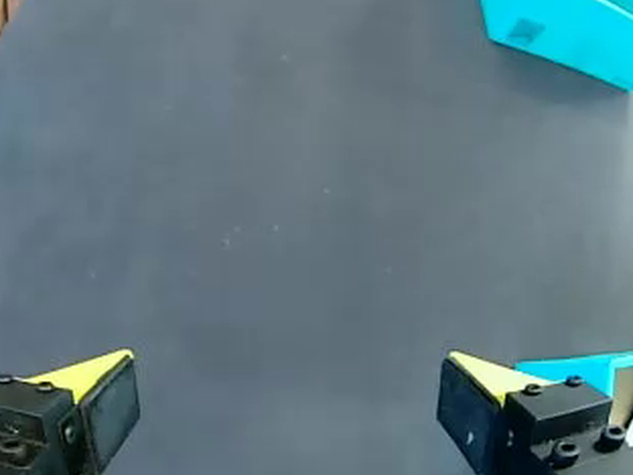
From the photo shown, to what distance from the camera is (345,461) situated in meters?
0.356

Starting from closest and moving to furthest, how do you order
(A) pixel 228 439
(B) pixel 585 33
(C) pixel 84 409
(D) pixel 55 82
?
(C) pixel 84 409 < (A) pixel 228 439 < (D) pixel 55 82 < (B) pixel 585 33

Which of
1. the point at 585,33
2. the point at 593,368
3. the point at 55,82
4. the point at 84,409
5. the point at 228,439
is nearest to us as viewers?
the point at 84,409

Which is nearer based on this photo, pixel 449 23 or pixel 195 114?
pixel 195 114

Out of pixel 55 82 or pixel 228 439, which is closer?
pixel 228 439

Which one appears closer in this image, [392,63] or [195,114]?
[195,114]

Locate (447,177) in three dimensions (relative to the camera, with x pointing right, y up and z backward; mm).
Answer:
(140, 62, -439)

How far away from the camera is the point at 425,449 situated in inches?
14.54

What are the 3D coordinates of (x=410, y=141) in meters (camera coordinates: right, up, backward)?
(0.102, 0.102, -0.442)

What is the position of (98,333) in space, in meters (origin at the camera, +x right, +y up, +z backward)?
(-0.196, -0.091, -0.346)

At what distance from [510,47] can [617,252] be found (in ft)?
1.027

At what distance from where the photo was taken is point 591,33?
44.0 centimetres

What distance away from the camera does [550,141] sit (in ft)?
1.569

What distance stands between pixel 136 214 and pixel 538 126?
18.89 inches

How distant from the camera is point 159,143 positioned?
1.299ft

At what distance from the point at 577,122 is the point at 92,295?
621 millimetres

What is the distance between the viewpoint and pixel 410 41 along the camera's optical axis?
1.565ft

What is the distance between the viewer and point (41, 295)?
342 millimetres

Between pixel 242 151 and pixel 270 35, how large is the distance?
152 millimetres

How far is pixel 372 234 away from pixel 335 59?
0.203m

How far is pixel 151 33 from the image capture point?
0.424m

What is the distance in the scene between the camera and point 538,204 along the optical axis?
1.484ft

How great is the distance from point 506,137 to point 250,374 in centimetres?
38.6
